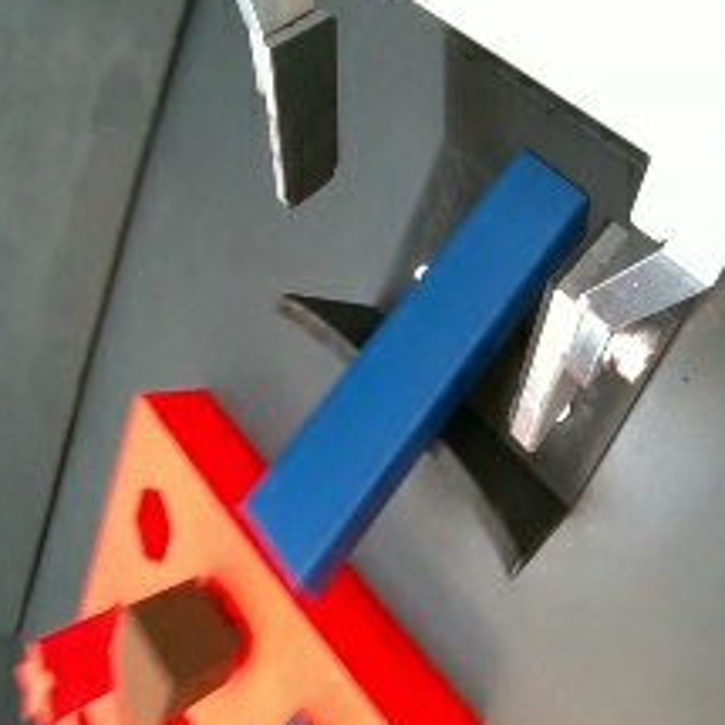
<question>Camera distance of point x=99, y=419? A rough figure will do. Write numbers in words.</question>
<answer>Forty-three centimetres.</answer>
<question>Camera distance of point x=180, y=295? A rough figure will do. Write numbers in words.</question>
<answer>Thirty-seven centimetres.</answer>
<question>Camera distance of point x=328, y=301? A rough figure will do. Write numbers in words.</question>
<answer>Twenty-four centimetres.</answer>
